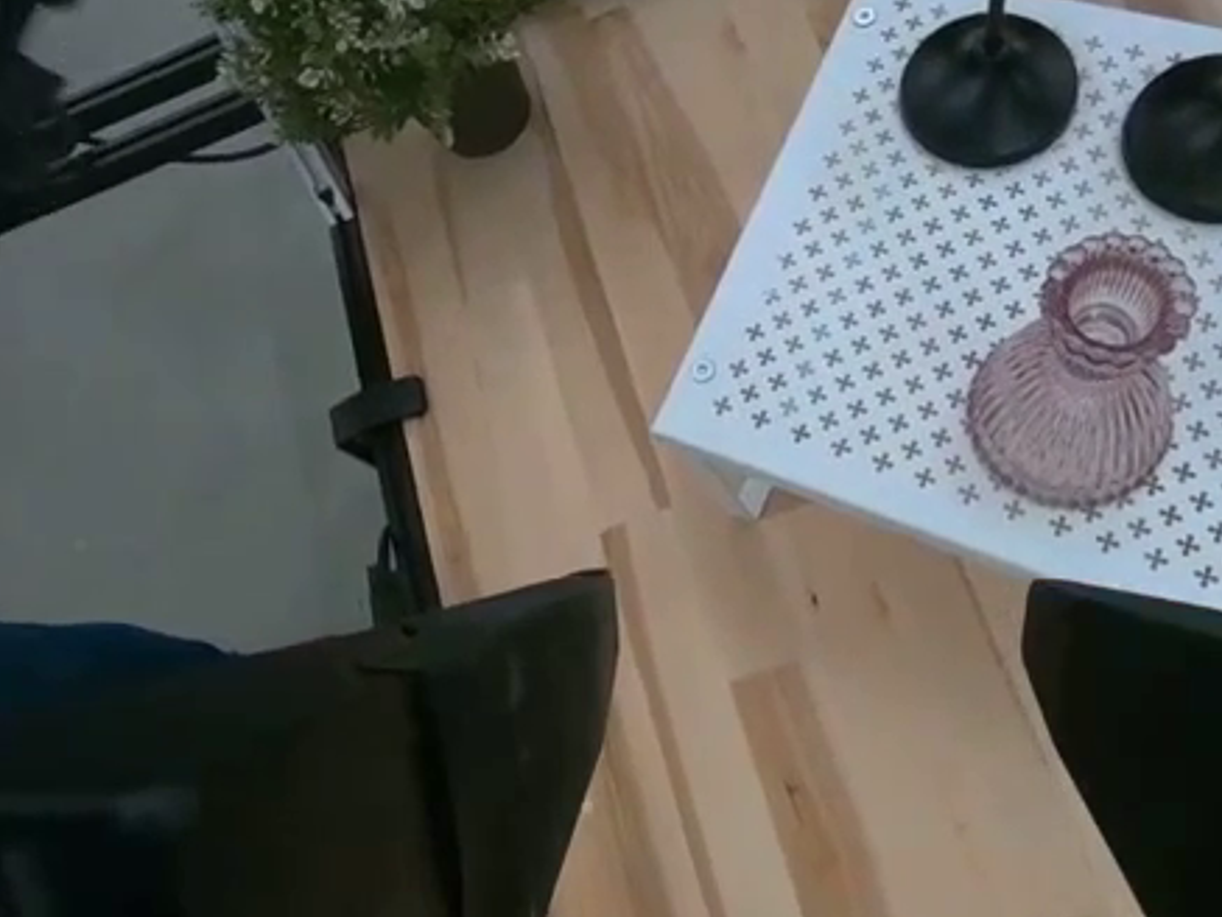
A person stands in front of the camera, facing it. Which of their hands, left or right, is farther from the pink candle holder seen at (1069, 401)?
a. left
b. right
b
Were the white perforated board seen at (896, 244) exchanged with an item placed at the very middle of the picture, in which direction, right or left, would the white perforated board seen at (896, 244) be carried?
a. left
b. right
a
